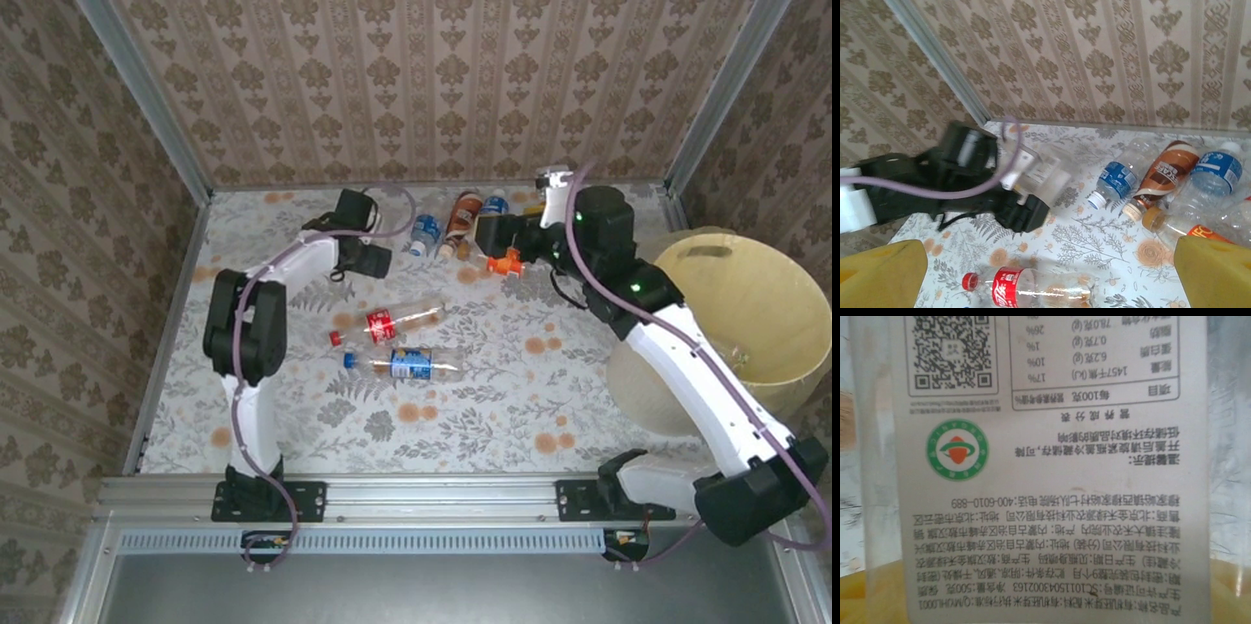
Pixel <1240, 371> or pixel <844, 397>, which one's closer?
Pixel <1240, 371>.
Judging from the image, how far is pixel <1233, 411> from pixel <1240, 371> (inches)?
About 0.9 inches.
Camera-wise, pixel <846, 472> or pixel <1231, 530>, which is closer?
Pixel <1231, 530>.
